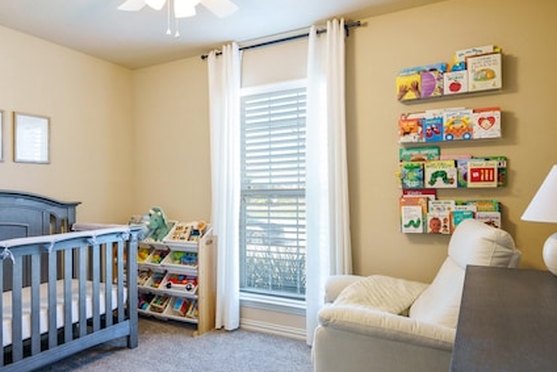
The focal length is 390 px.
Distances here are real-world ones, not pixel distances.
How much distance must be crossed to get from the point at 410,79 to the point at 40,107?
2831 millimetres

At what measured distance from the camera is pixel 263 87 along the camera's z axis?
3278 mm

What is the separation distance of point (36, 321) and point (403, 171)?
8.13 ft

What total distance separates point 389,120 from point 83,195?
2.64 meters

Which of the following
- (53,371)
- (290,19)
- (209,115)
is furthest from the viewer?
(209,115)

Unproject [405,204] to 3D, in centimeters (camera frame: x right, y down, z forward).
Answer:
(85, 13, 275)

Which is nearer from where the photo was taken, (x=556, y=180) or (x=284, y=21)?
(x=556, y=180)

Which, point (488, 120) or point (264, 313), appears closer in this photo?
point (488, 120)

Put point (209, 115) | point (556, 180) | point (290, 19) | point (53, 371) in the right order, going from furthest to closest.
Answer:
point (209, 115), point (290, 19), point (53, 371), point (556, 180)

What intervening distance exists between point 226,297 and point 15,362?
1.56 m

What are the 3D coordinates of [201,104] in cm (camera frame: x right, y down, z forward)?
(-71, -75, 356)

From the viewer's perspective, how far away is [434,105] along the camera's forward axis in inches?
108

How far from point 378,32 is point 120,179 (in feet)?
8.71

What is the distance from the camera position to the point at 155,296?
11.4 feet

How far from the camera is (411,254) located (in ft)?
9.15

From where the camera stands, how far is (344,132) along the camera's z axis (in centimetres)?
289

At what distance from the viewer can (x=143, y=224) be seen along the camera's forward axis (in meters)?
3.37

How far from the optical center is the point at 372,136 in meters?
2.92

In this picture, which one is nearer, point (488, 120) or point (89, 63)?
point (488, 120)

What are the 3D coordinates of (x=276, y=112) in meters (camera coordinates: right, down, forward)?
(-0.03, -0.61, 3.28)

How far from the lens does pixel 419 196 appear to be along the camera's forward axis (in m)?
2.72

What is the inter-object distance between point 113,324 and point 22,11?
227cm

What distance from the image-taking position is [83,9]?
257 cm
